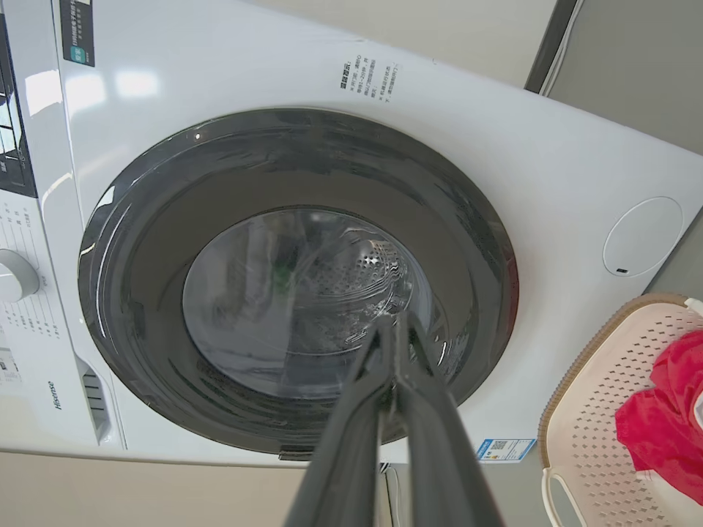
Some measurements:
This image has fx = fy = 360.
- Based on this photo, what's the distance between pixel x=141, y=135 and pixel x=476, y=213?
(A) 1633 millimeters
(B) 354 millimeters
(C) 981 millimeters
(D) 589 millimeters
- (B)
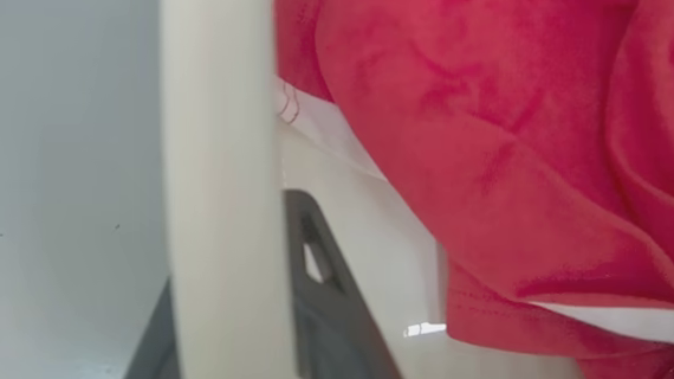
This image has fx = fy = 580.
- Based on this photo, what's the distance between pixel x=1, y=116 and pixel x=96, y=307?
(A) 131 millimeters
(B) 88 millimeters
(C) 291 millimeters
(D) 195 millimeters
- (B)
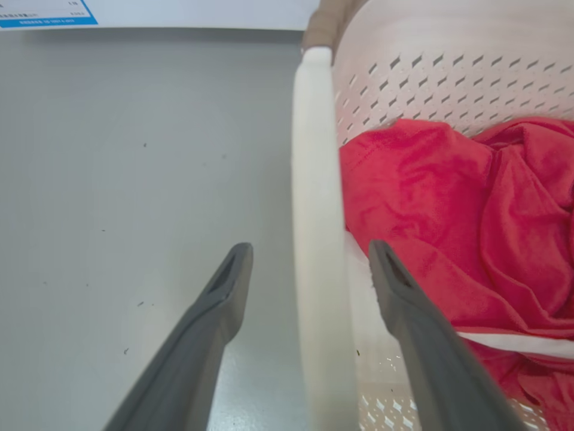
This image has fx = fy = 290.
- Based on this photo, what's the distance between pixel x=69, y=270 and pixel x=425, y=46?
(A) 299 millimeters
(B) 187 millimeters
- (A)
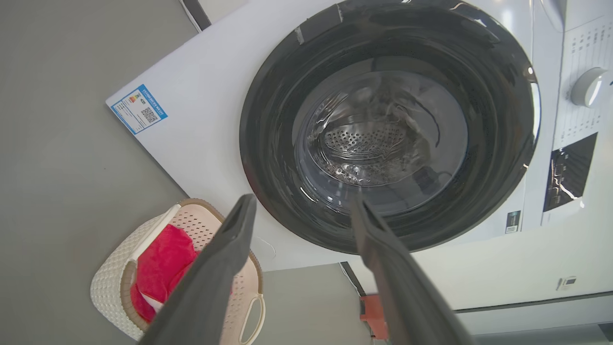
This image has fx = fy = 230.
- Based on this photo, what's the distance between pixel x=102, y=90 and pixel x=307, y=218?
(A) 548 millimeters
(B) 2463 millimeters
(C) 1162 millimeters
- (A)
